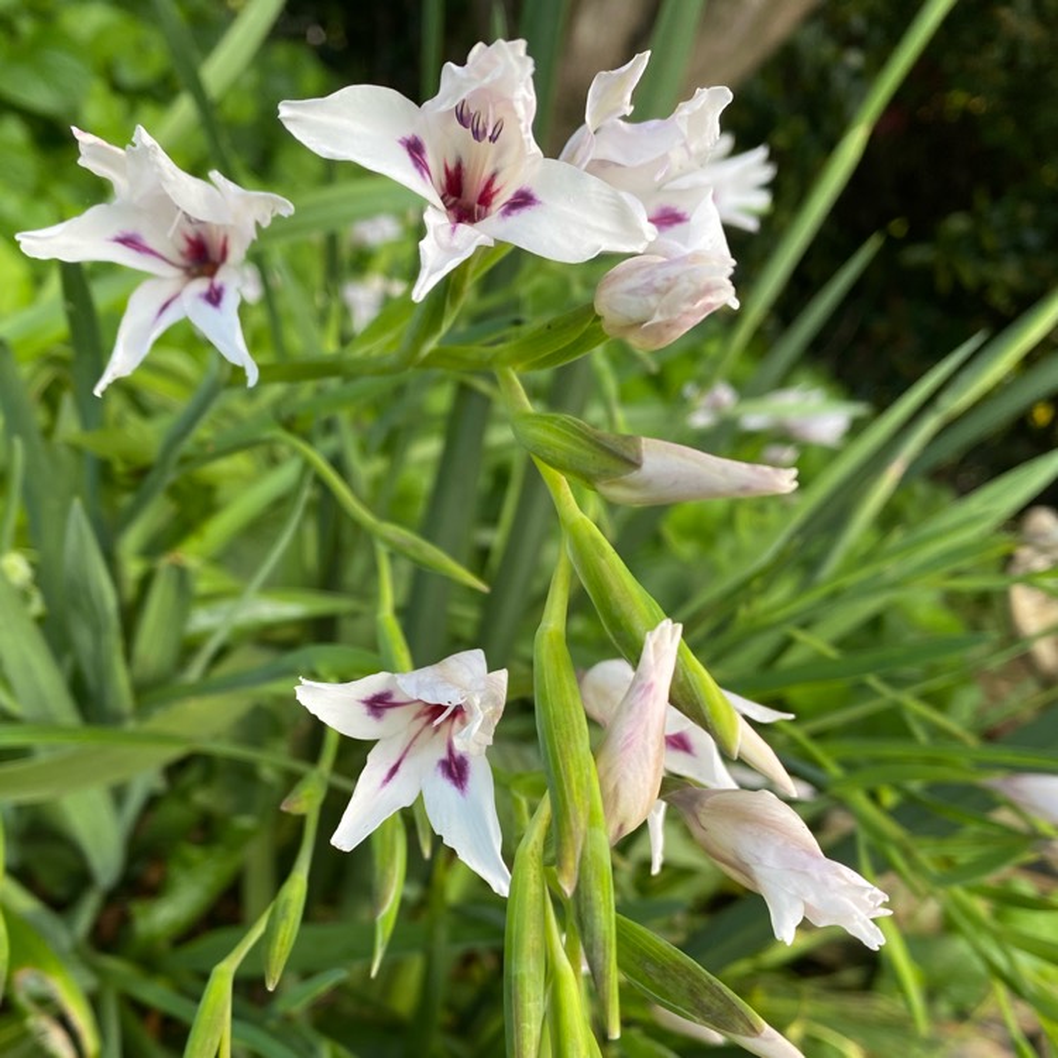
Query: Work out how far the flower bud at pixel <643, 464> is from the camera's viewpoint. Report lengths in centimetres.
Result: It's roughly 22.8 cm from the lens.
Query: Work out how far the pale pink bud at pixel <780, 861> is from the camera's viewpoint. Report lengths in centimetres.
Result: It's roughly 23.1 cm from the lens.
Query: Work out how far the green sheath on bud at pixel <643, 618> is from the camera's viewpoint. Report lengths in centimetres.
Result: It's roughly 22.7 cm from the lens.
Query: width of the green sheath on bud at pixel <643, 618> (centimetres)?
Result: Probably around 0.8 cm.
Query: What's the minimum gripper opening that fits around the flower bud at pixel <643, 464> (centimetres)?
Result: Somewhere near 0.9 cm.
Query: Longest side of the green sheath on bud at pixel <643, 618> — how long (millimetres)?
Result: I'd put the green sheath on bud at pixel <643, 618> at 41 mm.
